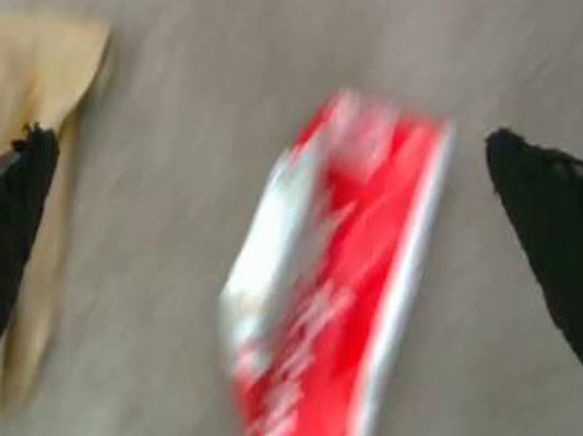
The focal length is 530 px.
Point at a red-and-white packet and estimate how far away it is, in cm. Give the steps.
Position in the image: (319, 291)
Edges: (236, 261), (407, 312)
Span in pixels = √((407 − 236)² + (312 − 261)²) = 178 px
Real span ≈ 9.7 cm
Distance = focal length × real span ÷ span in pixels = 530 × 9.7 ÷ 178 = 28.9 cm
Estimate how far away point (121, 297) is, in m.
0.34
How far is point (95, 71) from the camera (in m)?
0.33
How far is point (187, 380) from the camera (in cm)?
31.9
